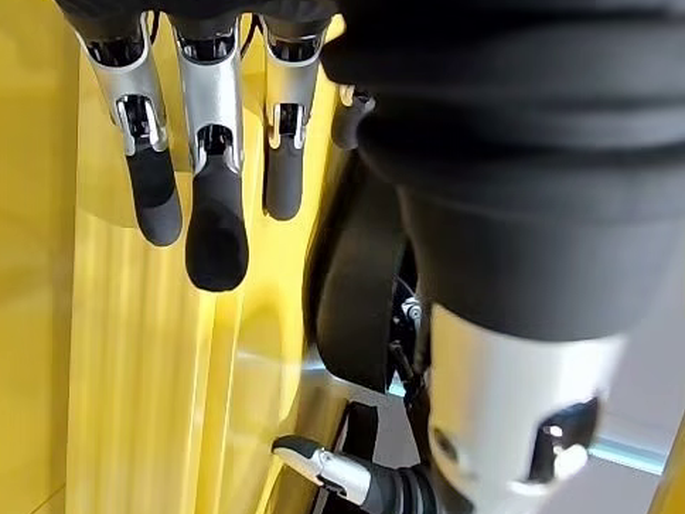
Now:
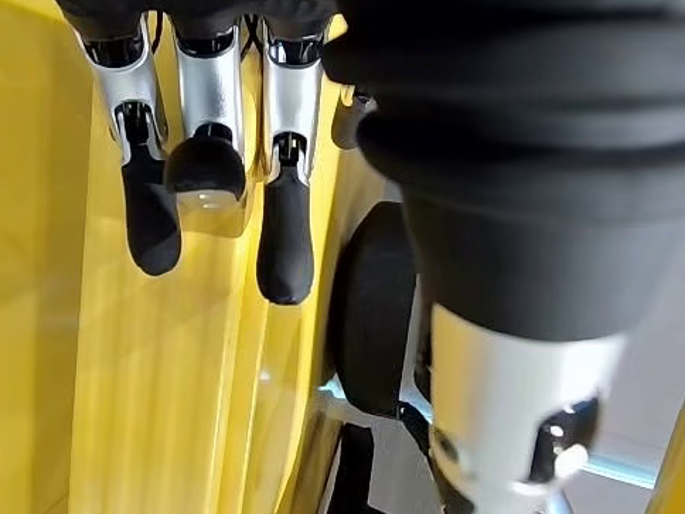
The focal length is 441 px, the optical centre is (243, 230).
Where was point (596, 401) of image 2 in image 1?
on the gripper
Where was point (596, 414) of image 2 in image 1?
on the gripper
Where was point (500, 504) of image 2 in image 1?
on the gripper
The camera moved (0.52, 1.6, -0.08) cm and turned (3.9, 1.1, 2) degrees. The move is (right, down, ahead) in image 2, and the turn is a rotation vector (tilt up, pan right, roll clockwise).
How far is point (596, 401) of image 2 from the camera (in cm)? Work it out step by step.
Same point in image 1: it moves with the camera, so can't triangulate
Depth ≈ 6.5 cm
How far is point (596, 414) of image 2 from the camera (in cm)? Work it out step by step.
Same point in image 1: it moves with the camera, so can't triangulate
Depth ≈ 6.7 cm
